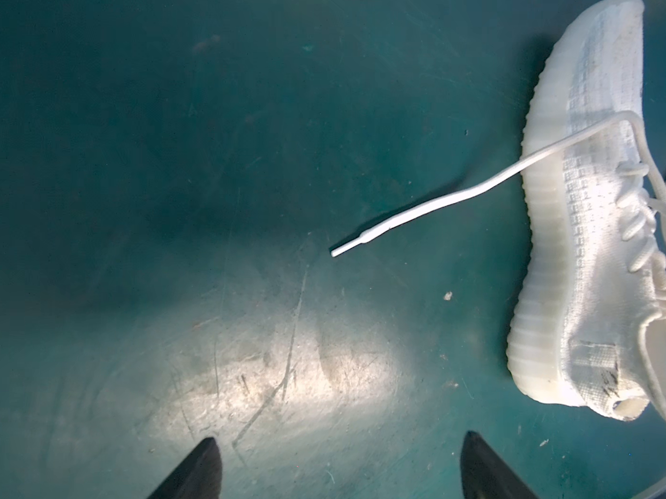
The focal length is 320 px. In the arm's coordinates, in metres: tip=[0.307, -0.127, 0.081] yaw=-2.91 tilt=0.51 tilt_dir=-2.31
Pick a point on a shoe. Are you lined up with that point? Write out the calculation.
Shoe: at (597, 351)
Spot straight below the gripper: (272, 345)
Gap right in the image ≈ 0.177 m
Gap up in the image ≈ -0.015 m
Image right, in the arm's axes = (cos(yaw), sin(yaw)) = (cos(-2.91), sin(-2.91)) = (-0.973, -0.230)
Image up, in the arm's axes = (-sin(yaw), cos(yaw)) = (0.230, -0.973)
Move = gap right × image right + gap up × image up = 0.177 × (-0.973, -0.230) + (-0.015) × (0.230, -0.973) = (-0.176, -0.026) m
Goal = tip + move = (0.307, -0.127) + (-0.176, -0.026) = (0.131, -0.153) m
Distance to move = √((-0.176)² + (-0.026)²) = 0.178 m
Lined up (within 0.02 m)? 0.178 ≥ 0.02, so no
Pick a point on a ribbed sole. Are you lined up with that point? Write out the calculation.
Ribbed sole: at (536, 341)
Spot straight below the gripper: (272, 345)
Gap right in the image ≈ 0.169 m
Gap up in the image ≈ -0.019 m
Image right, in the arm's axes = (cos(yaw), sin(yaw)) = (cos(-2.91), sin(-2.91)) = (-0.973, -0.230)
Image up, in the arm's axes = (-sin(yaw), cos(yaw)) = (0.230, -0.973)
Move = gap right × image right + gap up × image up = 0.169 × (-0.973, -0.230) + (-0.019) × (0.230, -0.973) = (-0.169, -0.020) m
Goal = tip + move = (0.307, -0.127) + (-0.169, -0.020) = (0.138, -0.147) m
Distance to move = √((-0.169)² + (-0.020)²) = 0.170 m
Lined up (within 0.02 m)? 0.170 ≥ 0.02, so no
